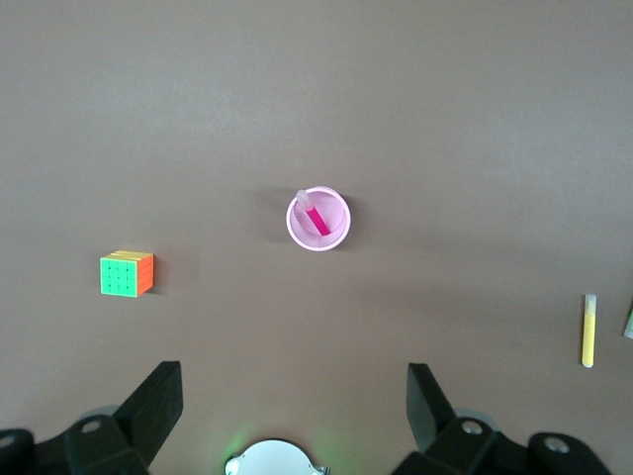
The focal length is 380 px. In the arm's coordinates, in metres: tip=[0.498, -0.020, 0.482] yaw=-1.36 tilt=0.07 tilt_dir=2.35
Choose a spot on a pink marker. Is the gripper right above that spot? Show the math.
Pink marker: pixel (304, 200)
Going straight down, the gripper lands at: (329, 243)
Error right in the image ≈ -0.031 m
Error up in the image ≈ 0.074 m
Image right, in the arm's axes = (cos(yaw), sin(yaw)) = (cos(-1.36), sin(-1.36)) = (0.209, -0.978)
Image up, in the arm's axes = (-sin(yaw), cos(yaw)) = (0.978, 0.209)
Move = error right × image right + error up × image up = -0.031 × (0.209, -0.978) + 0.074 × (0.978, 0.209) = (0.066, 0.046) m
Target = tip + move = (0.498, -0.020) + (0.066, 0.046) = (0.564, 0.026) m
Distance to move = √(0.066² + 0.046²) = 0.080 m
Lined up (within 0.02 m)? 0.080 ≥ 0.02, so no
